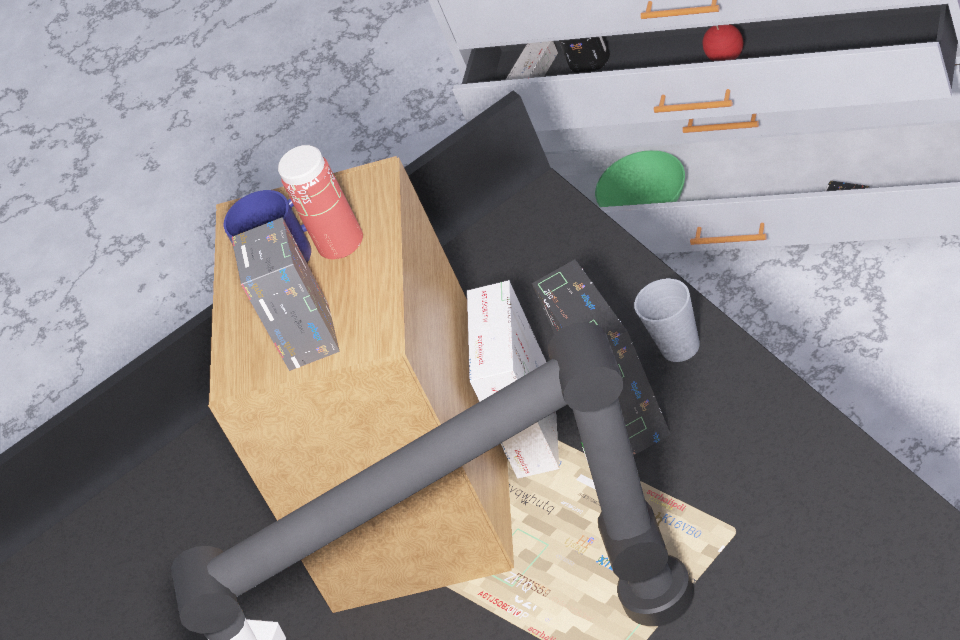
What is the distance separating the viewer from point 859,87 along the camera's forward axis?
4.409m

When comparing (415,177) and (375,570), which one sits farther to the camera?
(415,177)

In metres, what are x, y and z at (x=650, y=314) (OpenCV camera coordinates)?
(0.230, -0.007, 3.710)

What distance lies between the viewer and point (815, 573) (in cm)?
341.0

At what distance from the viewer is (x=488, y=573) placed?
11.704 ft

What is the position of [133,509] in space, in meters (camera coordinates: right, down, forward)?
(-0.487, 0.266, 3.856)

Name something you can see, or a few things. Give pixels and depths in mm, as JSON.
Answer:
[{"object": "jar", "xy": [320, 202], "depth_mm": 3337}]

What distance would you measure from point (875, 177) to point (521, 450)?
4.282 ft

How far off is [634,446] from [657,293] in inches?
8.71

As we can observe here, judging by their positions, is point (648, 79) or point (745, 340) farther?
point (648, 79)

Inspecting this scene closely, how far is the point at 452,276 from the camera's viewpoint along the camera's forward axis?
143.47 inches

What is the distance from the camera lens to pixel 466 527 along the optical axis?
11.477 ft

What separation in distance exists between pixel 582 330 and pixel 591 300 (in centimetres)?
39.6

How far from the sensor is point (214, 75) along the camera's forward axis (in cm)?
548.6

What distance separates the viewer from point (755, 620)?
11.127 ft

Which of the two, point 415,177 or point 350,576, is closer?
point 350,576

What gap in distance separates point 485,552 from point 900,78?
1.269 m

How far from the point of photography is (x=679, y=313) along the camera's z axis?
3.641 meters
